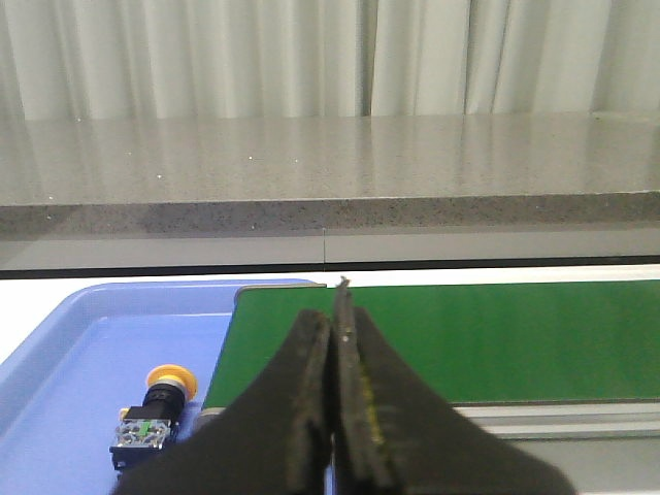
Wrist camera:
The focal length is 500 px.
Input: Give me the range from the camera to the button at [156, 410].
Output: Around 35.5 centimeters
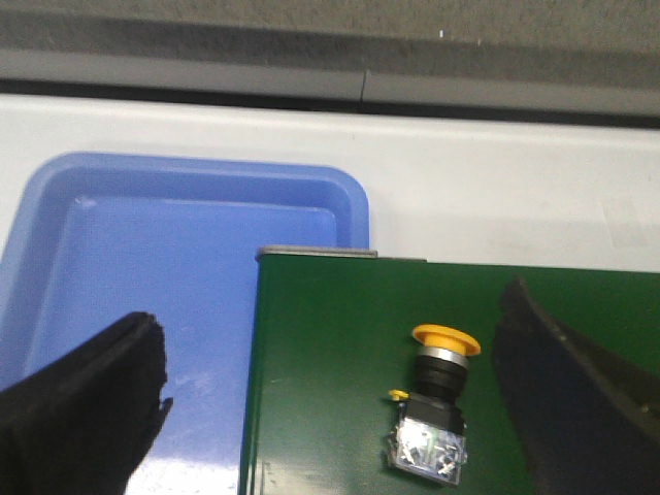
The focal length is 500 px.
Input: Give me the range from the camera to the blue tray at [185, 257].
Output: Around 39.4 centimeters
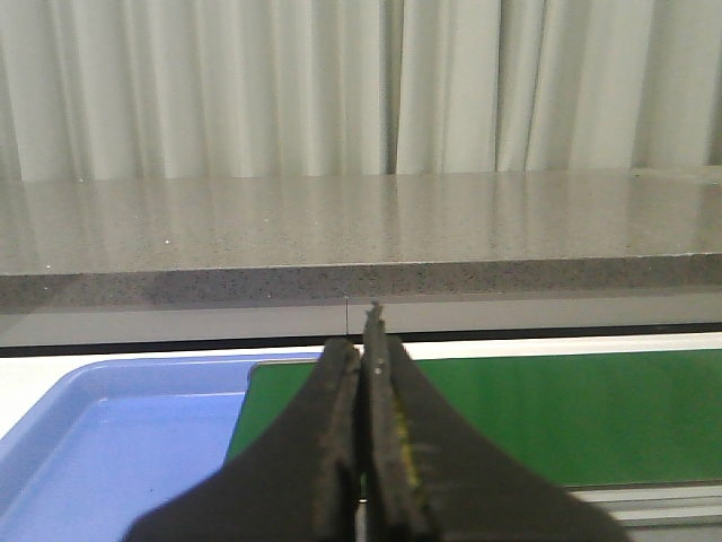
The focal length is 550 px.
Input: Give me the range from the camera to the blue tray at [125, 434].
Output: Around 47.1 centimeters
